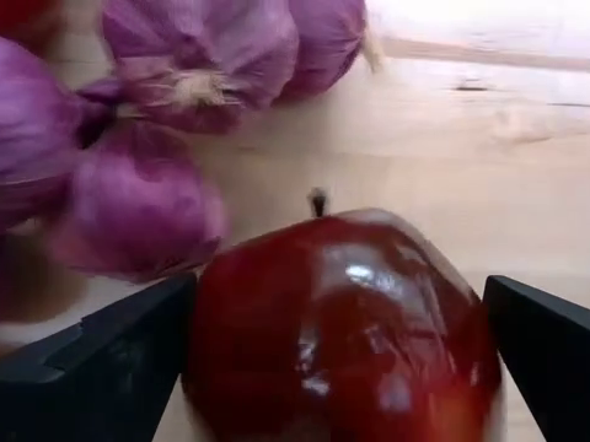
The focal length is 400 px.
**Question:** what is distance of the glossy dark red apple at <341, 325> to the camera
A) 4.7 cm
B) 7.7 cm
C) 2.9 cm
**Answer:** B)

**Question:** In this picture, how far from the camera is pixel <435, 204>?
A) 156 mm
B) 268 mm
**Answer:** A)

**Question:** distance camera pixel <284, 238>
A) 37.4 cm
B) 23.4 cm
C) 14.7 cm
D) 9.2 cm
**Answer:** D)

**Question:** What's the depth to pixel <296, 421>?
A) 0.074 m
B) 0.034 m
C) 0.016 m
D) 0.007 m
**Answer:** A)

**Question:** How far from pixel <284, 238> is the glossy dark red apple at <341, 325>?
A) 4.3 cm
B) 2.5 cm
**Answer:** B)

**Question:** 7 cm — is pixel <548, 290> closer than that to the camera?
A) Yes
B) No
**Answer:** B)

